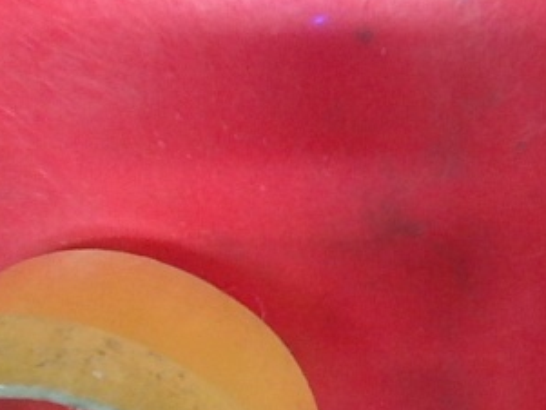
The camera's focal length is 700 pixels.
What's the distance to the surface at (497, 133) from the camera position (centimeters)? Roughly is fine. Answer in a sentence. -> In this image, the depth of the surface at (497, 133) is roughly 18 centimeters.
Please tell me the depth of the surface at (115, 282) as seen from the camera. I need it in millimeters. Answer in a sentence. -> The z-distance from the camera to the surface at (115, 282) is 145 millimeters.
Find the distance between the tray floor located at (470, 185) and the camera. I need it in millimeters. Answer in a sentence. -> The depth of the tray floor located at (470, 185) is 185 millimeters.
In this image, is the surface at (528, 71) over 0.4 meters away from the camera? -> no
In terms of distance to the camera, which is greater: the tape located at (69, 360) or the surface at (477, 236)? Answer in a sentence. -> Out of the tape located at (69, 360) and the surface at (477, 236), the one further from the camera is the surface at (477, 236).
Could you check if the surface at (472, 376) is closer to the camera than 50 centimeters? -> yes
